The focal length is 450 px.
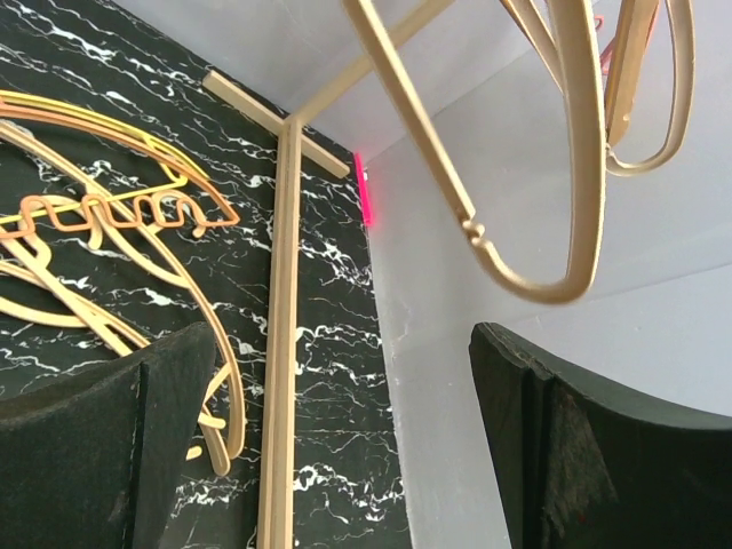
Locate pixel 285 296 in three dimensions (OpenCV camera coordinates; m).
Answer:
(-0.098, 0.022, 0.540)

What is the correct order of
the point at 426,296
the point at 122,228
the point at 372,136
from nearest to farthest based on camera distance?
the point at 122,228 → the point at 426,296 → the point at 372,136

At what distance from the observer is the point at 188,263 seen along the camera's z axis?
493 mm

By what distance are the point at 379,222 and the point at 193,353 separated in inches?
27.52

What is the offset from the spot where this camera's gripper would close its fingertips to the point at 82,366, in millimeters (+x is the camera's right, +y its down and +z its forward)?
(-231, 57, 226)

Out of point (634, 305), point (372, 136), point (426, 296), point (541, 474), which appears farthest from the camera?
point (372, 136)

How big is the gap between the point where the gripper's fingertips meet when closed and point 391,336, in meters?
0.573

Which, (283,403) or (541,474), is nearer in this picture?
(541,474)

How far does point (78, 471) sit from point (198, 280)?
0.442 metres

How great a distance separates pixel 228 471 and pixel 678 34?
56.2 cm

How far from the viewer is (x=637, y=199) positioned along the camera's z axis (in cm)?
55.2

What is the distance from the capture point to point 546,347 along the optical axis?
0.572 metres

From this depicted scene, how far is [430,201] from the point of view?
755 mm

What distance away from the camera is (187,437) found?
12.5cm

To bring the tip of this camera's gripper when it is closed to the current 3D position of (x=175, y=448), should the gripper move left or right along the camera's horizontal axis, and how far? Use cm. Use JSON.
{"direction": "left", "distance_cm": 4.2}

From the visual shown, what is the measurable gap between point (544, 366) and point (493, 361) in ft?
0.090

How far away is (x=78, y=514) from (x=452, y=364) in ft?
1.966

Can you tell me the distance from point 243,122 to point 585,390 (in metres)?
0.659

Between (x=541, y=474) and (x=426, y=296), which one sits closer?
(x=541, y=474)

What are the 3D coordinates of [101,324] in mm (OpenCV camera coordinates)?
(-228, 39, 383)

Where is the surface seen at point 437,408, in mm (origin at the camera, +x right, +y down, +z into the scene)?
(100, 184, 636)

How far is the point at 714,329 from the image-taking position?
1.539 ft

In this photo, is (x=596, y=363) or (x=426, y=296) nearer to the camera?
(x=596, y=363)

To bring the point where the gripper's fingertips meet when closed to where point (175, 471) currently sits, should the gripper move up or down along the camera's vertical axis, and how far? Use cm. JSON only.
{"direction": "down", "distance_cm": 3.4}

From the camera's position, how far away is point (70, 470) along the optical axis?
7.3 cm

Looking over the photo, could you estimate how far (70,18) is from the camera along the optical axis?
1.627ft

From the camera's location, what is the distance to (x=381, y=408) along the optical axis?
0.645 m
